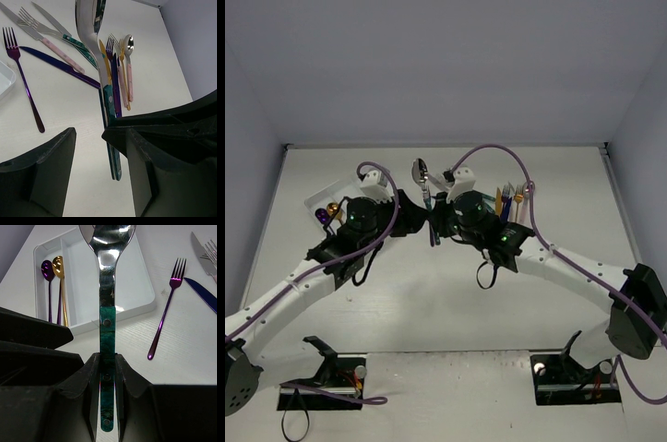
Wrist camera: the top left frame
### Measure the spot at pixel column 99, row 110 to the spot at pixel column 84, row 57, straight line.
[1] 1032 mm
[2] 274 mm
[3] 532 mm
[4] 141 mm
[4]

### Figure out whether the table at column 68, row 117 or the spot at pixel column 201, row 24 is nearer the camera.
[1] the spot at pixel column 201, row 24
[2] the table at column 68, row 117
[2]

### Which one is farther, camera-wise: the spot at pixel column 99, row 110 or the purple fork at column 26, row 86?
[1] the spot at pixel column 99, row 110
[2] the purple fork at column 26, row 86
[1]

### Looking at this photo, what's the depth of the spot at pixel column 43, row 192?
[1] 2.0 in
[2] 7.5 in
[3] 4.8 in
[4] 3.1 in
[4]

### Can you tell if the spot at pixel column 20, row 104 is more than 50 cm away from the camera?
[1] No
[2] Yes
[1]

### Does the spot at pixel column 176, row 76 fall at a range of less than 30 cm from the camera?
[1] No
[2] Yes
[1]

